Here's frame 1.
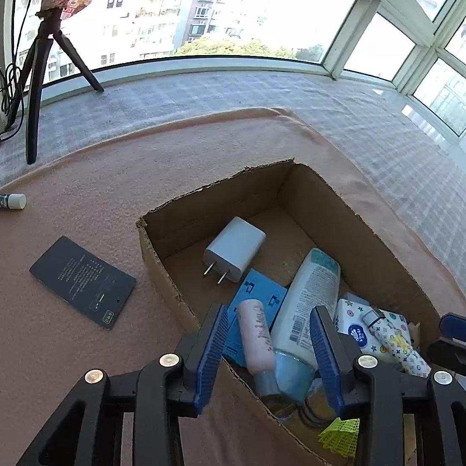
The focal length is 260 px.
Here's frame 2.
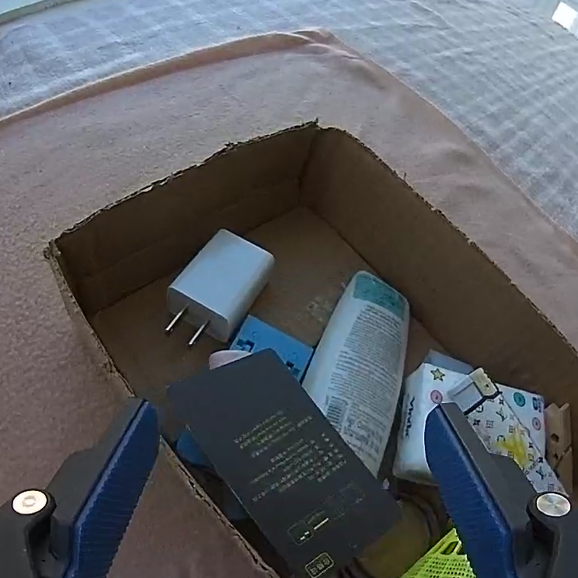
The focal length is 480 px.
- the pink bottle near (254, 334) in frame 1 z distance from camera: 7 inches
